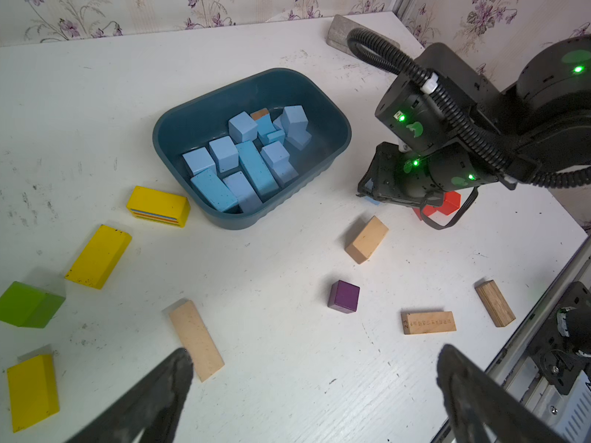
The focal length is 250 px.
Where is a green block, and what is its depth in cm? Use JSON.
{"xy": [26, 306], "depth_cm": 22.3}
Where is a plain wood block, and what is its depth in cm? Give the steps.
Position in the image: (188, 325)
Edge pixels: (179, 307), (213, 374)
Size in pixels = sqrt((213 - 179)^2 + (374 - 307)^2) = 75 px
True size ≈ 7.4 cm
Distance from the camera = focal length * true size / size in pixels = 250 * 7.4 / 75 = 24.7 cm
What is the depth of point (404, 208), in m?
0.422
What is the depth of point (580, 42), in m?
0.166
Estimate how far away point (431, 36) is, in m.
0.708
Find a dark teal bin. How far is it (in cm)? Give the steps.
Position in the image: (193, 123)
Edge pixels: (217, 89), (294, 192)
Size in pixels = sqrt((294 - 217)^2 + (192 - 89)^2) = 129 px
True size ≈ 17.3 cm
Distance from the camera = focal length * true size / size in pixels = 250 * 17.3 / 129 = 33.5 cm
